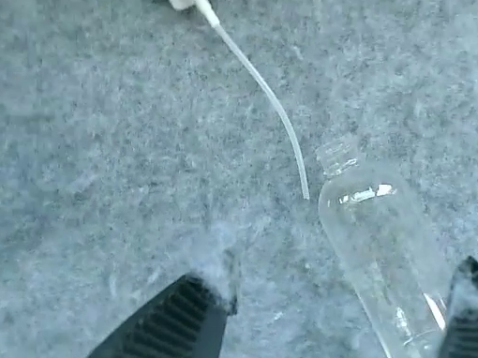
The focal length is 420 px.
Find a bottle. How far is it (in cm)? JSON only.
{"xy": [374, 222], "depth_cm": 21.2}
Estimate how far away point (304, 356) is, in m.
0.212
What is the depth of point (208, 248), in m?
0.202
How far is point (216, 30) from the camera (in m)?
0.189
